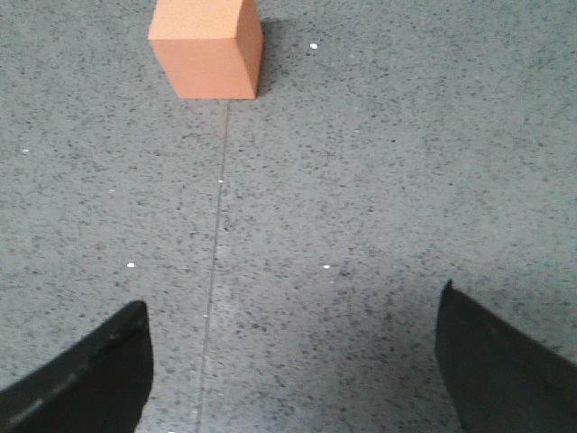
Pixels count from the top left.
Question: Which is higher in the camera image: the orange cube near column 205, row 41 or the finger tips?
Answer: the orange cube near column 205, row 41

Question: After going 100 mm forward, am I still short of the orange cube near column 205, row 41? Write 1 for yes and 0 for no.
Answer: 1

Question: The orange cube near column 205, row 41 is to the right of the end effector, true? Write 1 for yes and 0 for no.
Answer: 0

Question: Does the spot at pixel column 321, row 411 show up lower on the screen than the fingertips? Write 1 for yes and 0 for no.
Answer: 1

